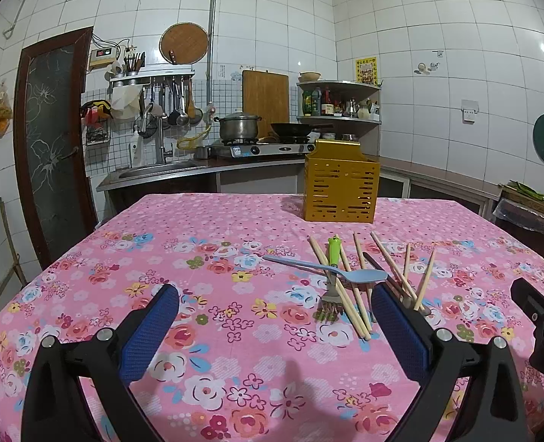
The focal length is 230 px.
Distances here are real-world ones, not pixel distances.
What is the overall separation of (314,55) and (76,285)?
243.7 centimetres

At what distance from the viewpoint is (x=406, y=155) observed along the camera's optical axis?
166.9cm

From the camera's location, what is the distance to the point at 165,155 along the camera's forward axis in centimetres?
137.5

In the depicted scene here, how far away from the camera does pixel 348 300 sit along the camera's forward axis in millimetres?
245

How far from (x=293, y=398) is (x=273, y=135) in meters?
1.902

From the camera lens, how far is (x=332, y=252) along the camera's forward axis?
33.4 cm

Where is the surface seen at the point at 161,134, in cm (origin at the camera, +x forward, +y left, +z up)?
(131.1, 71.0, 55.2)

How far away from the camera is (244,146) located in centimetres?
127.1

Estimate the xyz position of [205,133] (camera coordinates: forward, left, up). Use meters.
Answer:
(1.565, 0.483, 0.631)

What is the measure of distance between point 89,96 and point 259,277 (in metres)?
1.688

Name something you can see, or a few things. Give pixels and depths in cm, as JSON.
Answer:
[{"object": "slotted yellow utensil holder", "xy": [341, 186], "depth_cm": 45.4}, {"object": "green-handled fork", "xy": [332, 270], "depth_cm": 29.0}, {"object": "pink floral cloth", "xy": [206, 266], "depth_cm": 31.4}]

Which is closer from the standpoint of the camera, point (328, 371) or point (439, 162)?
point (328, 371)

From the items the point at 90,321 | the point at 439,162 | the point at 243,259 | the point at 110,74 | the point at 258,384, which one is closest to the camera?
the point at 258,384

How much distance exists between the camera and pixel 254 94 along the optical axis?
1.669 metres

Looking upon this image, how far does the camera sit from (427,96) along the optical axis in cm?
134.3

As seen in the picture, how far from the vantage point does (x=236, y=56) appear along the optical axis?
1.494 meters

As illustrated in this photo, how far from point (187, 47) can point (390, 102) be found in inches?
66.81

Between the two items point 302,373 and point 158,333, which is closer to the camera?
point 158,333
